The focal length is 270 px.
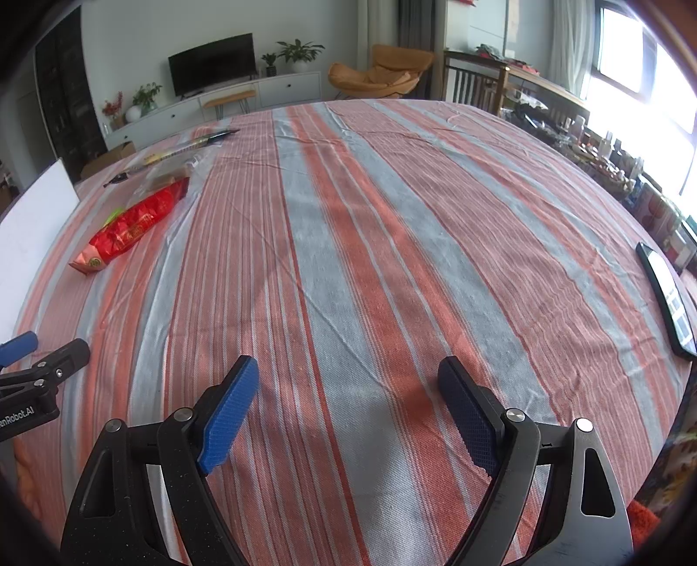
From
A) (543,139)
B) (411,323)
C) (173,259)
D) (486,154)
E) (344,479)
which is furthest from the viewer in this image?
(543,139)

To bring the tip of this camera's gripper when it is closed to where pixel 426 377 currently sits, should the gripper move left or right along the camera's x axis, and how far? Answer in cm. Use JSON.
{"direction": "right", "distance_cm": 3.6}

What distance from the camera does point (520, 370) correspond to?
0.113 metres

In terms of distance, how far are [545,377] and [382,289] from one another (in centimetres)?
10.6

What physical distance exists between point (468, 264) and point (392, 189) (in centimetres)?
9.9

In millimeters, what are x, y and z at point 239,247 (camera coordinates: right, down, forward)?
(-73, -28, 175)

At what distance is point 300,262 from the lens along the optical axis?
0.163 meters

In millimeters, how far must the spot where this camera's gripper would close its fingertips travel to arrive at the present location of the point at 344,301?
33

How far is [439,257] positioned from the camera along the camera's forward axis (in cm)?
16.4

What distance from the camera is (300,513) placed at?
78 mm

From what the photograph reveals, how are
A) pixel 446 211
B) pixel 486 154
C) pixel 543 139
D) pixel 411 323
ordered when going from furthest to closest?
pixel 543 139, pixel 486 154, pixel 446 211, pixel 411 323

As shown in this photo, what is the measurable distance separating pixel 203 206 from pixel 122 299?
0.112 meters

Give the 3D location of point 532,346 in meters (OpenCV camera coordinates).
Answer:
(0.104, 0.033, 0.121)

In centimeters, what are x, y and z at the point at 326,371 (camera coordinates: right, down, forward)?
(-0.9, 3.8, 11.9)

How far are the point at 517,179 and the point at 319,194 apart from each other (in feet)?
0.747

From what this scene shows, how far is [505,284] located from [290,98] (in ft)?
8.949

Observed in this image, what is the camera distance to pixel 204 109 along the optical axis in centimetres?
188.3

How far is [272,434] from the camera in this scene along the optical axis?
99mm

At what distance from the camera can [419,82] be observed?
5.950ft

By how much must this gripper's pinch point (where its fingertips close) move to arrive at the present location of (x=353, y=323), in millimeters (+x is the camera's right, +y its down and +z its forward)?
(3, -19, 6)

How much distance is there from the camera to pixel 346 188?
0.718ft

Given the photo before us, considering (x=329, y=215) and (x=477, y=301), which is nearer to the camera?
(x=477, y=301)

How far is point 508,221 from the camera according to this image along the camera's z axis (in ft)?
0.630

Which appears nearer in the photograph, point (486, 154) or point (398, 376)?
point (398, 376)

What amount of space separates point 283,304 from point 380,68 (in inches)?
94.78

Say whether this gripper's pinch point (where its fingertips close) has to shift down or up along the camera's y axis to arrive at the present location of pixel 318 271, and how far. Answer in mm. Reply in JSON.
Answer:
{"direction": "up", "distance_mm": 47}

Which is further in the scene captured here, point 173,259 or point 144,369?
point 173,259
